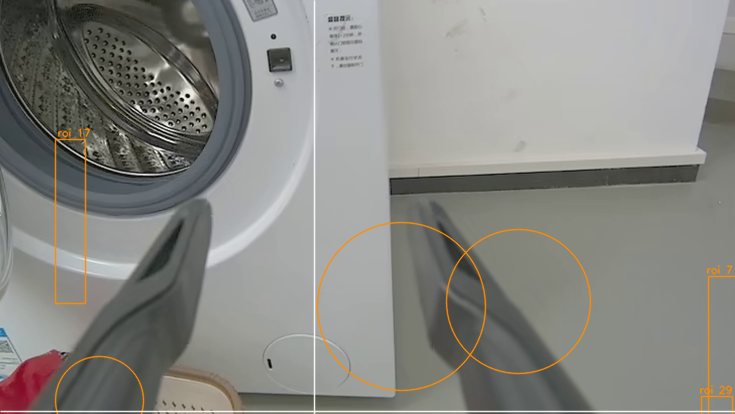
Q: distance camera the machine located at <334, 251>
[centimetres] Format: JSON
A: {"estimate_cm": 55.7}
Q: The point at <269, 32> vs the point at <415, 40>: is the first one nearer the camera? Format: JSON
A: {"estimate": true}
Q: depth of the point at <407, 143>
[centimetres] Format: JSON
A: {"estimate_cm": 113.8}
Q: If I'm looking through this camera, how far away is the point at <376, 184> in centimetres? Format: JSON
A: {"estimate_cm": 51.0}
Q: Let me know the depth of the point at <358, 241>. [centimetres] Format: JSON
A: {"estimate_cm": 54.9}
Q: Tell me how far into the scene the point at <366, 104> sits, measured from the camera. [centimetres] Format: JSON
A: {"estimate_cm": 46.6}
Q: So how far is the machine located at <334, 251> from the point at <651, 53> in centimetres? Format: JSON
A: {"estimate_cm": 83.4}
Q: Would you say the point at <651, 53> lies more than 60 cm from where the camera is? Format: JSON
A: {"estimate": true}
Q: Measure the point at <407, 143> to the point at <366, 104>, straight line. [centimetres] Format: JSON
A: {"estimate_cm": 67.9}
